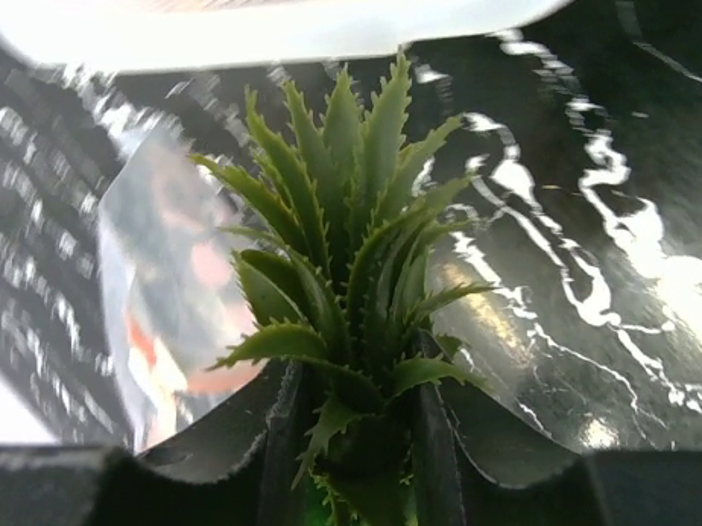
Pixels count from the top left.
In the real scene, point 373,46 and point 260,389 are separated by 11.3cm, point to point.
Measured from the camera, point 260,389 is 10.5cm away.
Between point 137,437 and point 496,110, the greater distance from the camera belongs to point 137,437.
